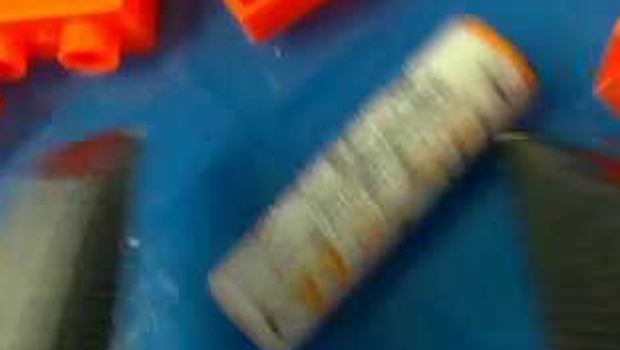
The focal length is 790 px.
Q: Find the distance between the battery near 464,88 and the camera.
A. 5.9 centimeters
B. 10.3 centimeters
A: B. 10.3 centimeters
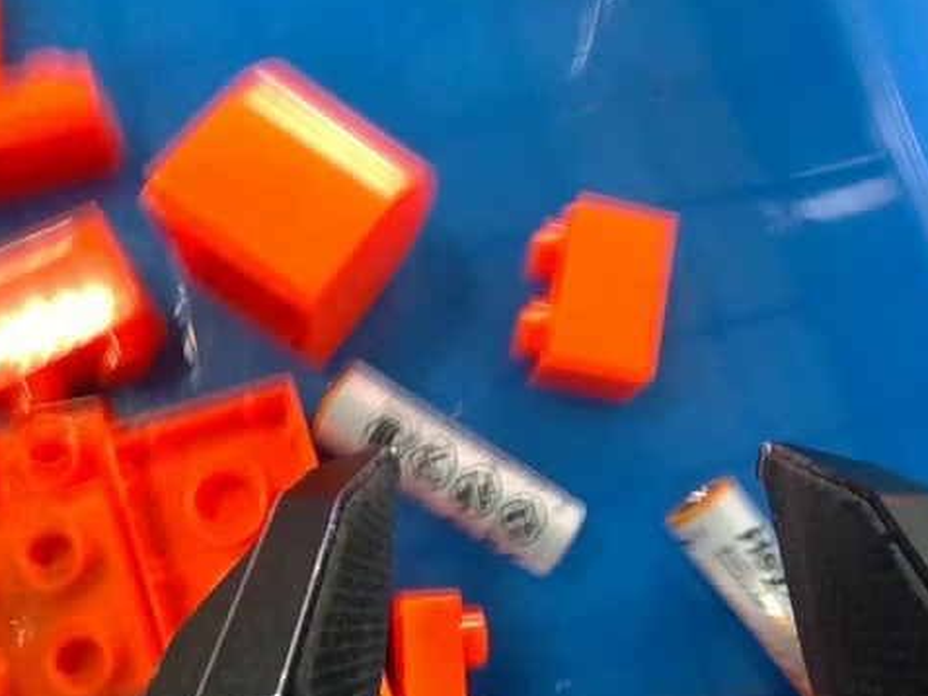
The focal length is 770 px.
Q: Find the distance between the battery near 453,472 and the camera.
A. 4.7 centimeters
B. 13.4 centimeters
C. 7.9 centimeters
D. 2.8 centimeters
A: B. 13.4 centimeters
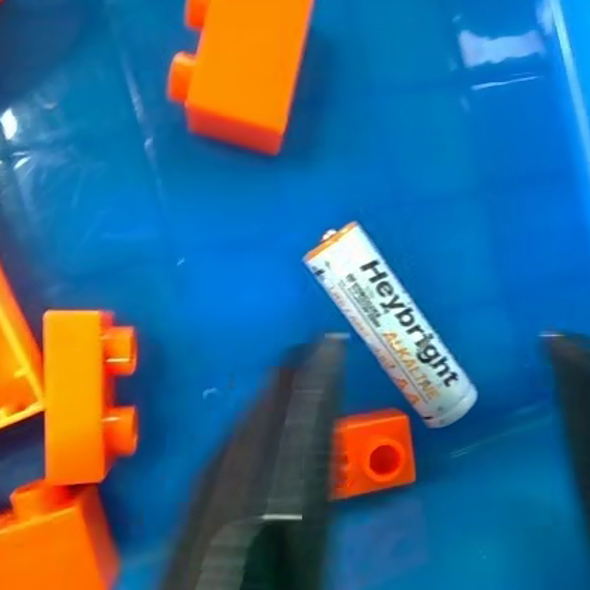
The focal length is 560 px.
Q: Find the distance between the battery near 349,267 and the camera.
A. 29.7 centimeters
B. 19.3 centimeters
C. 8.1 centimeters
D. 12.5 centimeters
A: D. 12.5 centimeters
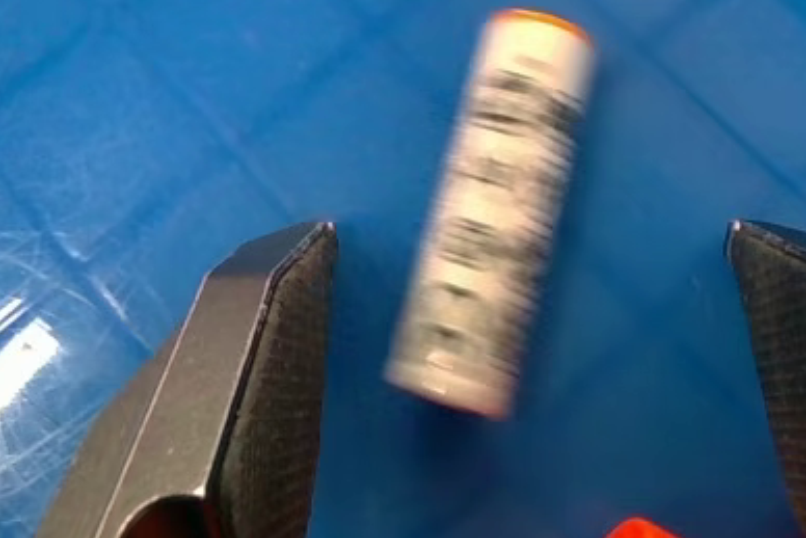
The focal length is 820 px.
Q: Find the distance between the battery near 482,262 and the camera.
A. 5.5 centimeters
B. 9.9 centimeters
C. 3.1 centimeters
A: B. 9.9 centimeters
